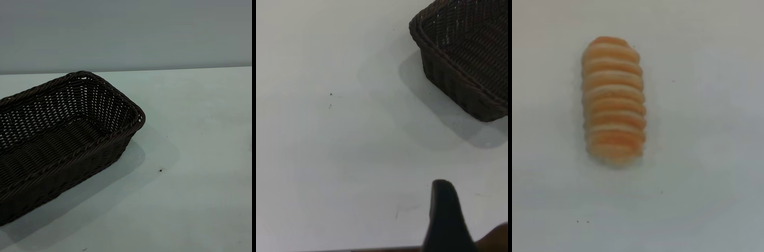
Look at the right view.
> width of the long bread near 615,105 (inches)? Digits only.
2.5
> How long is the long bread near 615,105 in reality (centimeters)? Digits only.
14.4
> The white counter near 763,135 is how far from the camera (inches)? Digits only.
19.7
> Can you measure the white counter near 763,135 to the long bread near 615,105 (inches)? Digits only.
6.5
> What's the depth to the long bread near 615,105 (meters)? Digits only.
0.456
